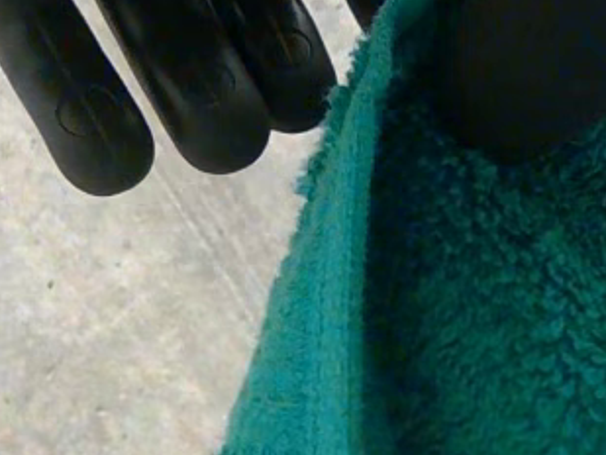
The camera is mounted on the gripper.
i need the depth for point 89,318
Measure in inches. The camera is 25.2 in from point 89,318.
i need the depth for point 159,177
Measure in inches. The camera is 26.1 in from point 159,177.
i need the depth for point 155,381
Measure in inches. The camera is 25.7 in from point 155,381.
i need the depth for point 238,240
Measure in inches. The camera is 26.8 in from point 238,240.
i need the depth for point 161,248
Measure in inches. The camera is 26.0 in from point 161,248.
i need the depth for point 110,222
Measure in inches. The camera is 25.5 in from point 110,222.
